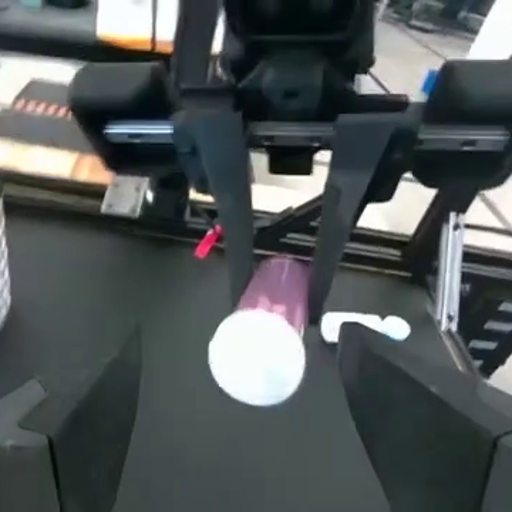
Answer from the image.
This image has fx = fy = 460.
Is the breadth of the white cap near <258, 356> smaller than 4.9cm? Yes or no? yes
